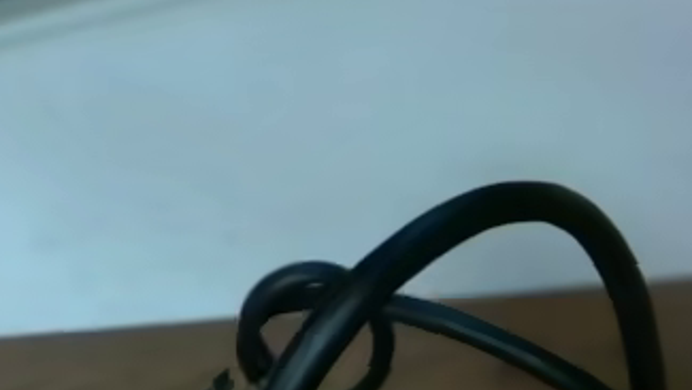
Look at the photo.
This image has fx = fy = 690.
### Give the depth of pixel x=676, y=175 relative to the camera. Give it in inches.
22.9 inches

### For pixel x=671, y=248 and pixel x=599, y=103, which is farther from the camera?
pixel x=671, y=248

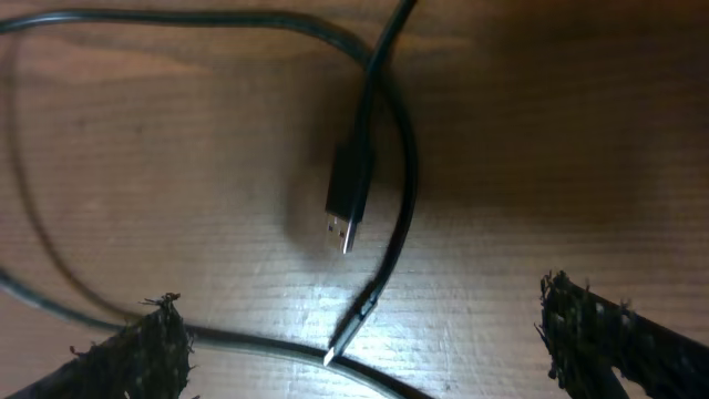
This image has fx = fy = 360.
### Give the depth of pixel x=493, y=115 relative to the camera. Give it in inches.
5.0 inches

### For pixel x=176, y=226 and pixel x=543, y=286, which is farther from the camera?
pixel x=176, y=226

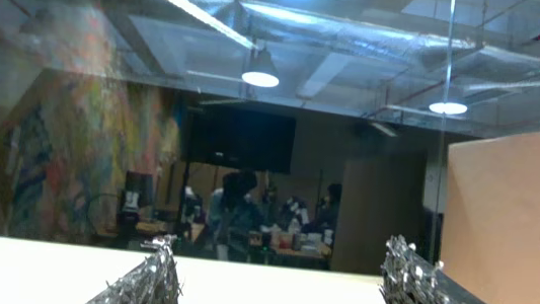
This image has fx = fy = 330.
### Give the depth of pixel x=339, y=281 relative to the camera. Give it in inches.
33.6 inches

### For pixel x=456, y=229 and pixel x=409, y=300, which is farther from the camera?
pixel x=456, y=229

